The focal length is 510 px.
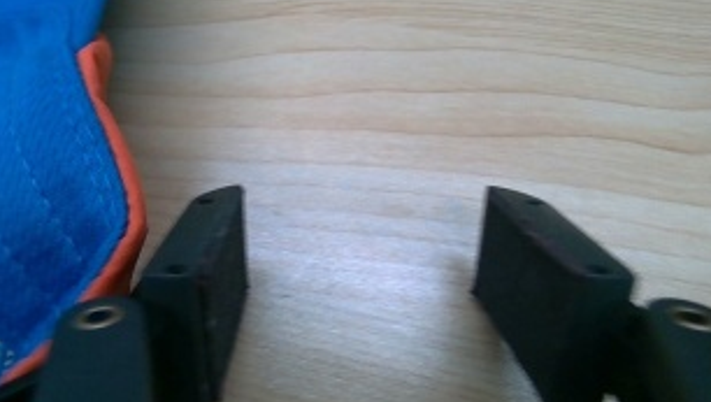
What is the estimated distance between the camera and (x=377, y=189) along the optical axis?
0.404ft

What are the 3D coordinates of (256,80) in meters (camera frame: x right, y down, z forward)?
(-0.027, -0.033, 0.138)

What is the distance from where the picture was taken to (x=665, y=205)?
0.412ft

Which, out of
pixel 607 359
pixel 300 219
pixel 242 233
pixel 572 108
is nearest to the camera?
pixel 607 359

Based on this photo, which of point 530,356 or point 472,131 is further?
point 472,131

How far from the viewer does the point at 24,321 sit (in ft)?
0.257

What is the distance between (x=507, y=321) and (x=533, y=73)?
85mm

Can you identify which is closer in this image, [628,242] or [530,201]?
[530,201]

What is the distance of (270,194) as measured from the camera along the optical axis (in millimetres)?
121

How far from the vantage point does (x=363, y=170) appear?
0.126 meters

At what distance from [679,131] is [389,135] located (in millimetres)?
76

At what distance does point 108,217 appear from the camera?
8.0 cm

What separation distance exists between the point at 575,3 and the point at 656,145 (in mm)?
54

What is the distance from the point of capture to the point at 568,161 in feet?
0.428

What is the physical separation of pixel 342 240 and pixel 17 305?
0.065 metres

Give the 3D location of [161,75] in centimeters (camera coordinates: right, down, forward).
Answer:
(-5.4, -3.5, 13.7)

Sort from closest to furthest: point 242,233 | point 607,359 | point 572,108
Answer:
point 607,359, point 242,233, point 572,108

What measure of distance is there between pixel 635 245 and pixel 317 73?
9.0 centimetres

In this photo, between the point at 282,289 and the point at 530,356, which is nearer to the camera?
the point at 530,356

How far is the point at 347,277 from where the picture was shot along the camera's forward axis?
0.367 ft

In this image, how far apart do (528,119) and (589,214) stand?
30 millimetres

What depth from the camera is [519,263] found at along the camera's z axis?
8.2cm

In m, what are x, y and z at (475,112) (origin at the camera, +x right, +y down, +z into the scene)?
(0.032, -0.023, 0.137)
